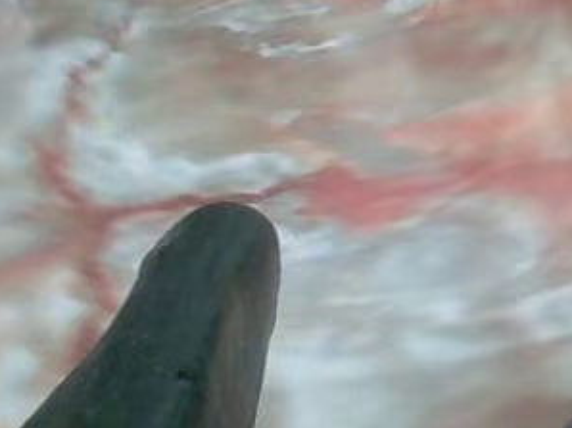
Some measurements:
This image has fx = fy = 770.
How much distance separates the camera from the spot at pixel (x=423, y=313)? I need it in centimeters.
=> 22.7 centimetres
Work out which of the spot at pixel (x=83, y=112) and the spot at pixel (x=56, y=273) is closer to the camera.
=> the spot at pixel (x=56, y=273)
Can you see whether the spot at pixel (x=344, y=411) or the spot at pixel (x=273, y=73) is farther from the camera?
=> the spot at pixel (x=273, y=73)
When you look at this picture and think about how far things are from the camera, which would you say is nearer, the spot at pixel (x=496, y=269) or the spot at pixel (x=45, y=198)?
=> the spot at pixel (x=496, y=269)
